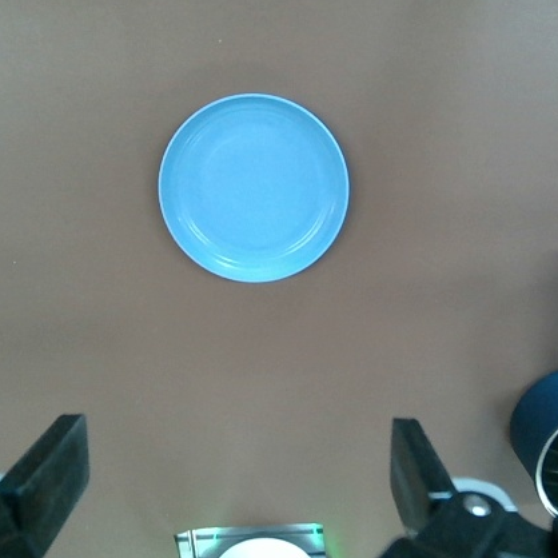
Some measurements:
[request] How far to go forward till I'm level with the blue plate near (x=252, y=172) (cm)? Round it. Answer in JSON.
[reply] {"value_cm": 40}
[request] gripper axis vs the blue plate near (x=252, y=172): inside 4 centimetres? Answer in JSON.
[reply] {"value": false}
